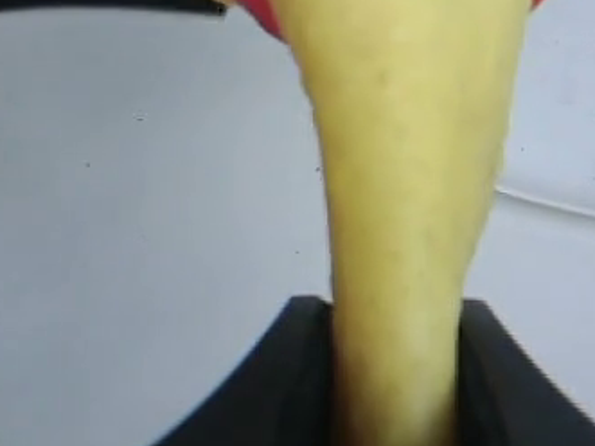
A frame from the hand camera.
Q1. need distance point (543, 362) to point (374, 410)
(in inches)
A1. roughly 10.6in

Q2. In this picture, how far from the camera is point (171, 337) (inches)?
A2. roughly 15.4in

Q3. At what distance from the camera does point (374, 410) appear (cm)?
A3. roughly 10.3cm

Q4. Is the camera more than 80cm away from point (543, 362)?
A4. nope

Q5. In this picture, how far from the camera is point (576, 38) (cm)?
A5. roughly 40.6cm

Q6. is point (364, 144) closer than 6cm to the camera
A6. nope

